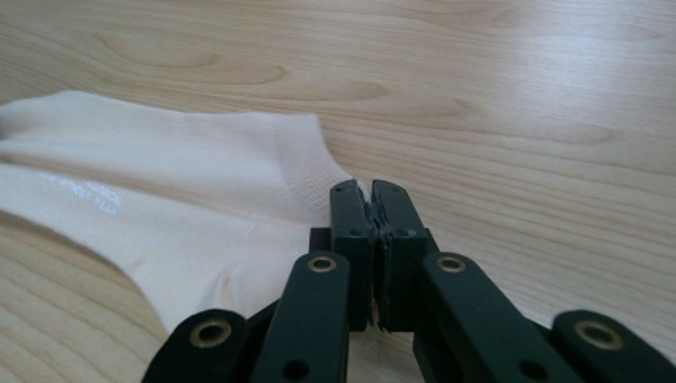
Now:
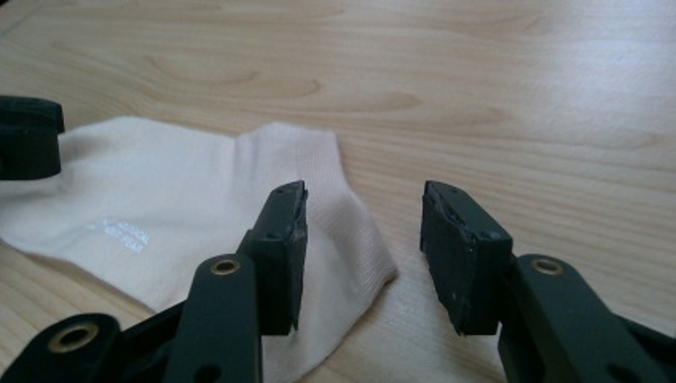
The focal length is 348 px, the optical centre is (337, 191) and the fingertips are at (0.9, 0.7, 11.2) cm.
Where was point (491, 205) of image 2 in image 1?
[456, 198]
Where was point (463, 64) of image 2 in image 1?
[431, 55]
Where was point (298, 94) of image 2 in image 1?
[262, 81]
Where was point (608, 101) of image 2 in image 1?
[569, 96]
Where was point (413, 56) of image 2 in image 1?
[382, 45]
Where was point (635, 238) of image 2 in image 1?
[591, 232]
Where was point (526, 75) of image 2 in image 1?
[493, 68]
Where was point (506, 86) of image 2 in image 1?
[473, 79]
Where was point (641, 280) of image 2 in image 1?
[596, 272]
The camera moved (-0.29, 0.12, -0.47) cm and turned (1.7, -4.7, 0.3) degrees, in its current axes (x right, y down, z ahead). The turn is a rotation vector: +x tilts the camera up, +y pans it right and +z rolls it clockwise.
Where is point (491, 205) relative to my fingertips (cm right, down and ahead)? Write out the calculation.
Same point in image 1: (456, 198)
Lens distortion: small
With the camera's turn undone = (456, 198) rotated by (-1.7, 4.7, -0.3) degrees = (489, 208)
Parallax in y = 208 - 205 = 3 px, too small to triangulate
Depth ≈ 11.7 cm
Right of the camera = (x - centre x) · depth / focal length = (491 - 337) · 11.7 / 348 = 5.2 cm
Down from the camera = (y - centre y) · depth / focal length = (205 - 191) · 11.7 / 348 = 0.5 cm
From the fingertips = (right, down, depth) - fingertips = (5.2, 0.5, 11.7) - (0.9, 0.7, 11.2) = (4.3, -0.2, 0.5) cm
Would closing now pinch that exact spot? maybe
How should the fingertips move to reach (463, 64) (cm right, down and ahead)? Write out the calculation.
Same point in image 1: (431, 55)
Lens distortion: small
With the camera's turn undone = (431, 55) rotated by (-1.7, 4.7, -0.3) degrees = (460, 63)
Parallax in x = 460 - 463 = -3 px, too small to triangulate
Depth ≈ 15.7 cm
Right of the camera = (x - centre x) · depth / focal length = (463 - 337) · 15.7 / 348 = 5.7 cm
Down from the camera = (y - centre y) · depth / focal length = (64 - 191) · 15.7 / 348 = -5.7 cm
From the fingertips = (right, down, depth) - fingertips = (5.7, -5.7, 15.7) - (0.9, 0.7, 11.2) = (4.8, -6.4, 4.5) cm
Would closing now pinch that exact spot? no
